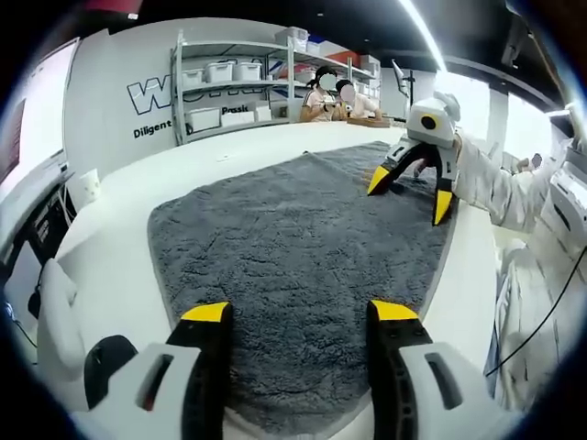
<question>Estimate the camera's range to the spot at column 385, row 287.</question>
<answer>~12.9 cm</answer>
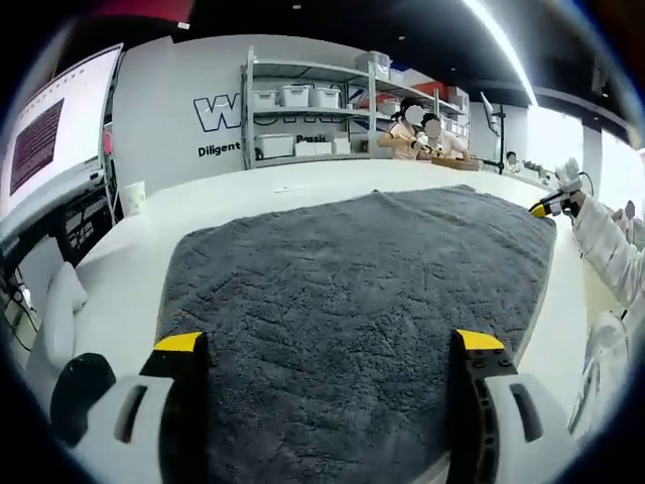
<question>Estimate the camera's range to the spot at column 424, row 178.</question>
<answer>~64.6 cm</answer>
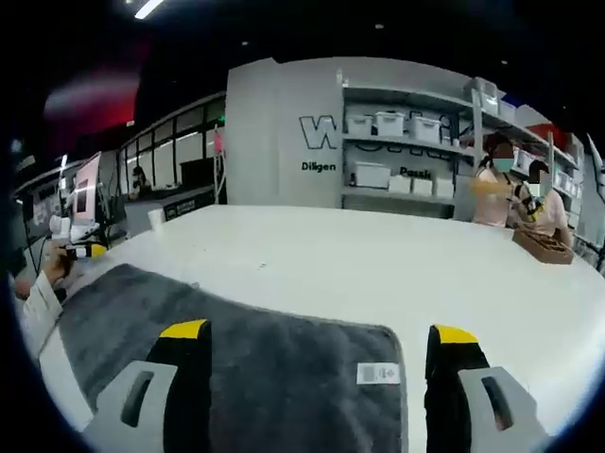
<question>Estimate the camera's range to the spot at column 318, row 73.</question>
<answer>~206.4 cm</answer>
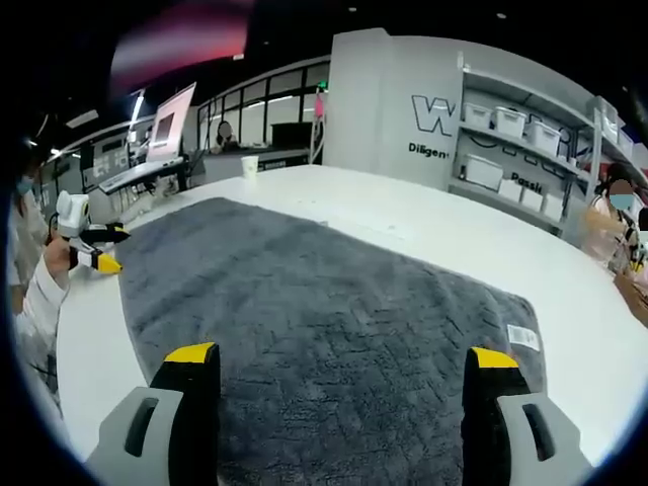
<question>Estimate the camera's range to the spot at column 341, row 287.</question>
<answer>~24.0 cm</answer>
